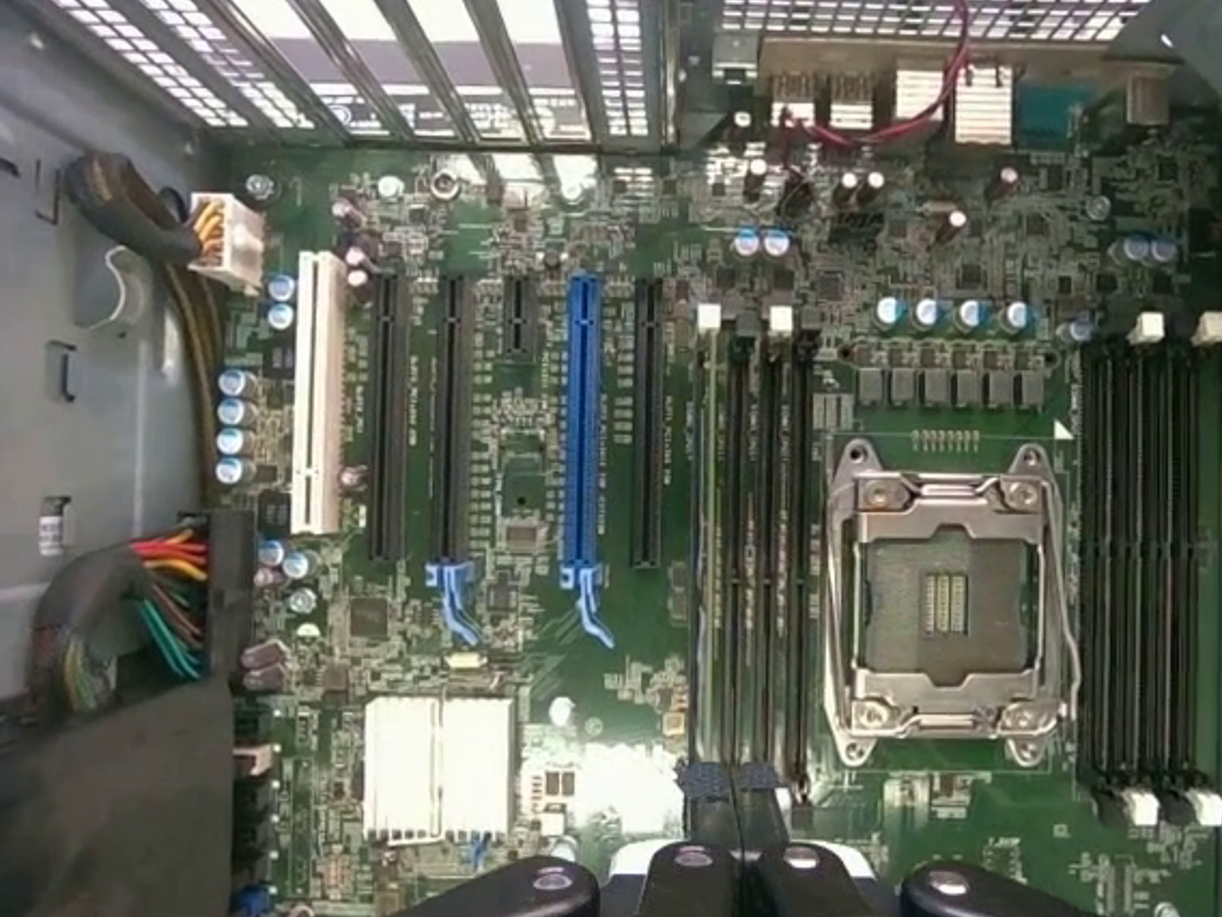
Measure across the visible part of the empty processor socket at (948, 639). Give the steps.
Physical span ~ 8.3 cm
Edges: (948, 474), (948, 737)
Span in pixels = 737 - 474 = 263 px
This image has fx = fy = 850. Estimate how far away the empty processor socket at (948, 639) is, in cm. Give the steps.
Depth = focal length * physical span / span in pixels = 850 * 8.3 / 263 = 26.8 cm
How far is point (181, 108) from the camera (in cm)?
24.7
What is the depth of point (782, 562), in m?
0.271
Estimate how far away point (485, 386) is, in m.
0.273
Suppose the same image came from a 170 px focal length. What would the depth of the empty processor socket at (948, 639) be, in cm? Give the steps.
Depth = focal length * physical span / span in pixels = 170 * 8.3 / 263 = 5.4 cm
